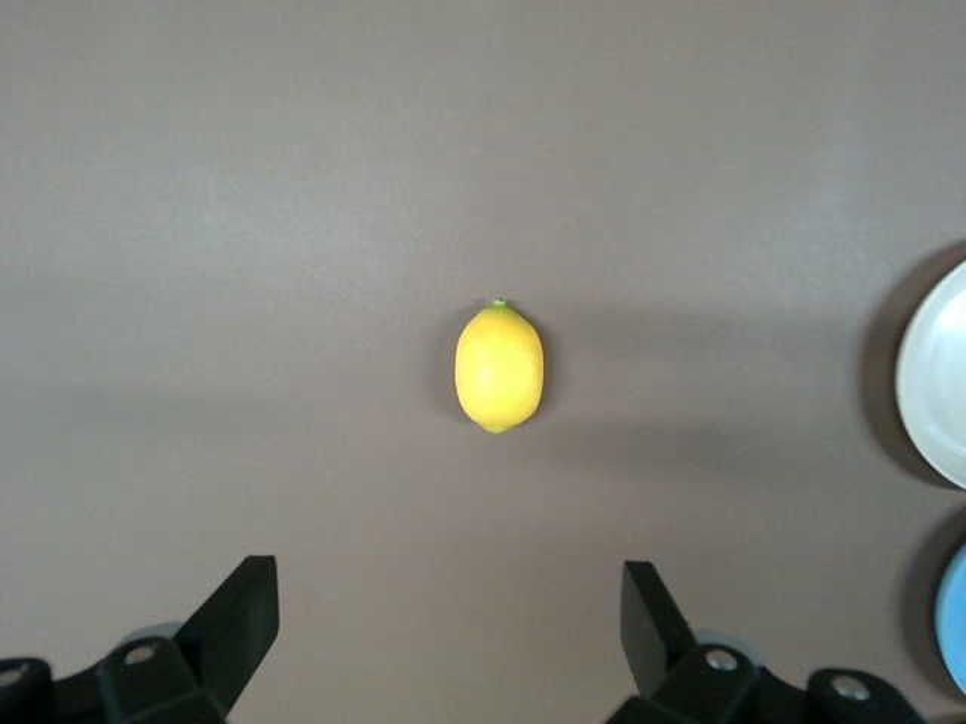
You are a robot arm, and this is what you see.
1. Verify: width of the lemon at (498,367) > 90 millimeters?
No
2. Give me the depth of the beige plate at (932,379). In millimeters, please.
Measured from the camera, the beige plate at (932,379) is 432 millimeters away.
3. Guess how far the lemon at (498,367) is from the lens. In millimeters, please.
Relative to the camera, the lemon at (498,367) sits at a depth of 390 millimeters.
